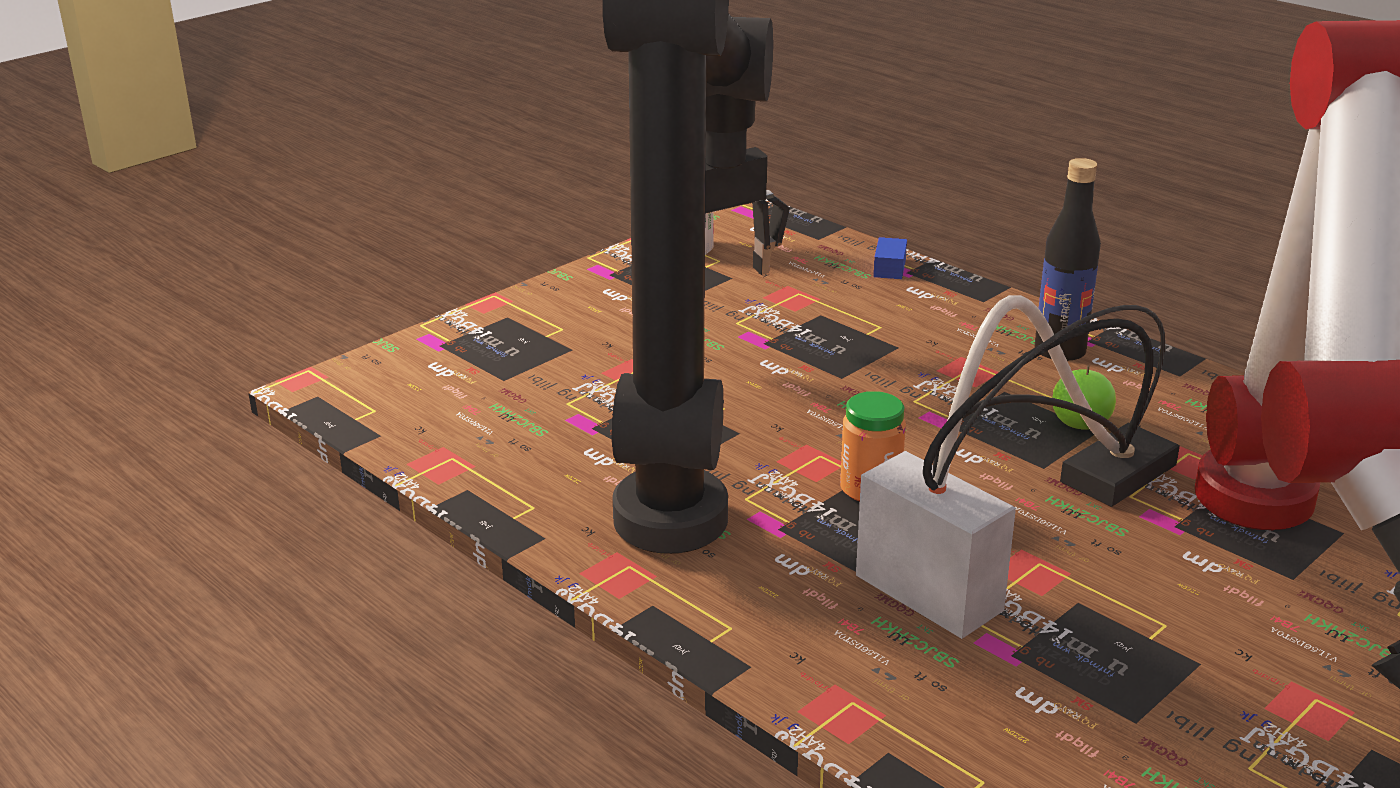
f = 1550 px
Prompt: What's the camera's distance to the jar near (870,436)?
(A) 1.04 metres
(B) 1.49 metres
(C) 3.08 metres
(D) 2.14 metres
Response: B

Prompt: Okay, how far behind the spot at pixel (617,398) does the block near (890,258) sit?
(A) 0.55 metres
(B) 0.09 metres
(C) 0.16 metres
(D) 0.30 metres
Response: A

Prompt: From the camera's point of view, is the spot at pixel (884,376) or the spot at pixel (715,502) farther away?
(A) the spot at pixel (715,502)
(B) the spot at pixel (884,376)
Response: B

